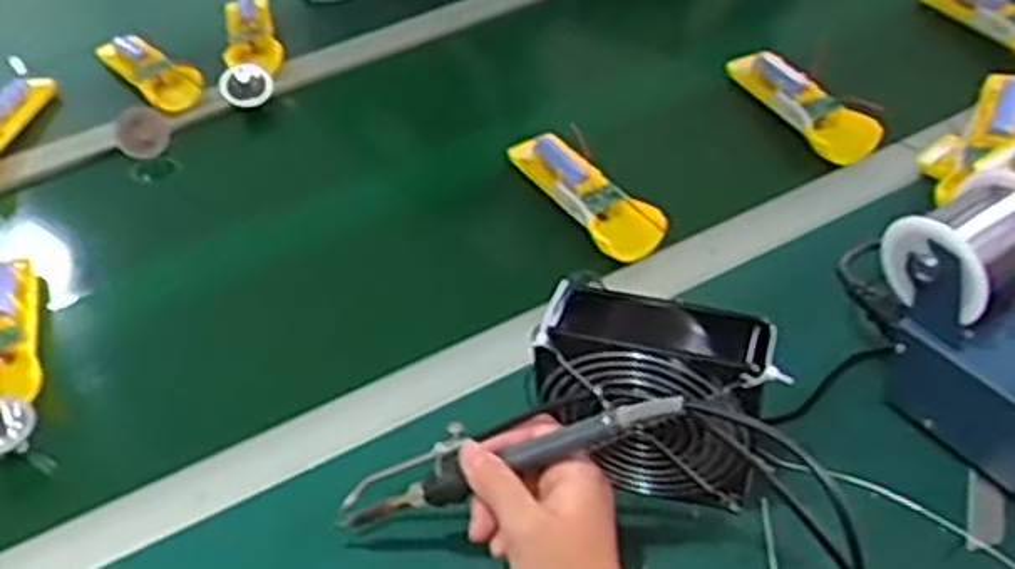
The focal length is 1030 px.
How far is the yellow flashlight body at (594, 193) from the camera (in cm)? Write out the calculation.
Edges: (513, 145), (656, 249)
Actual size ~ 13.8 cm
Apparent size = sqrt((656 - 513)**2 + (249 - 145)**2) = 177 px
Distance from the camera = focal length * actual size / apparent size = 1030 * 13.8 / 177 = 80.3 cm
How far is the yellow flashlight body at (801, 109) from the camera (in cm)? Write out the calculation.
Edges: (755, 52), (871, 153)
Actual size ~ 12.7 cm
Apparent size = sqrt((871 - 755)**2 + (153 - 52)**2) = 154 px
Distance from the camera = focal length * actual size / apparent size = 1030 * 12.7 / 154 = 84.9 cm
